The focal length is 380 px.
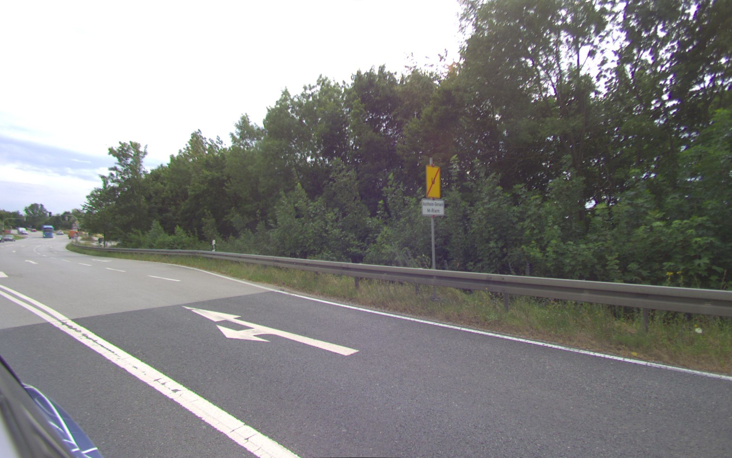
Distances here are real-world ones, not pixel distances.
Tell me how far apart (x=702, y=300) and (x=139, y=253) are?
32.9 meters

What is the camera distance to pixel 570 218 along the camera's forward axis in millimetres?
8303

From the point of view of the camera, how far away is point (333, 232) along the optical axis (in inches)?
526

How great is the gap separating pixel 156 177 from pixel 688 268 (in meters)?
50.5

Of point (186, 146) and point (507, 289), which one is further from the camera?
point (186, 146)

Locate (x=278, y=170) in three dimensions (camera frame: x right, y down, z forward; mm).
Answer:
(-4894, -3334, 22791)

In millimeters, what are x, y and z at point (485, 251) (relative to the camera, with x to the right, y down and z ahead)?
(3080, 568, 9373)

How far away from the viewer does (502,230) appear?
29.3ft

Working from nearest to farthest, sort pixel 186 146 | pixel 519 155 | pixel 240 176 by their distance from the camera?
pixel 519 155 → pixel 240 176 → pixel 186 146

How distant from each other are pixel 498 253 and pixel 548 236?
112cm

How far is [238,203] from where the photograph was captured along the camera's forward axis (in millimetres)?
35754

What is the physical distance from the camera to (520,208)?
8675mm

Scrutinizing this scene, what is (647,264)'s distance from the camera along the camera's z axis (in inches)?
274

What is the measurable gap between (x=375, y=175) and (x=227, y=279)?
8524 millimetres

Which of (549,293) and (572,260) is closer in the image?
(549,293)

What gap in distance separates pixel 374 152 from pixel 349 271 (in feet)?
39.5

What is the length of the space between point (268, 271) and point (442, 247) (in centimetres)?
635

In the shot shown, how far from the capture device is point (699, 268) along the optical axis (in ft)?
20.8

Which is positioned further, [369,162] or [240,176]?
[240,176]

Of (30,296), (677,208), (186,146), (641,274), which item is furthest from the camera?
(186,146)

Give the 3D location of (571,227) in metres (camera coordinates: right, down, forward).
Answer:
(4.69, 0.00, 8.45)

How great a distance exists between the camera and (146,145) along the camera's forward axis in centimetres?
3912

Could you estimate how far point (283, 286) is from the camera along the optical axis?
10905 millimetres
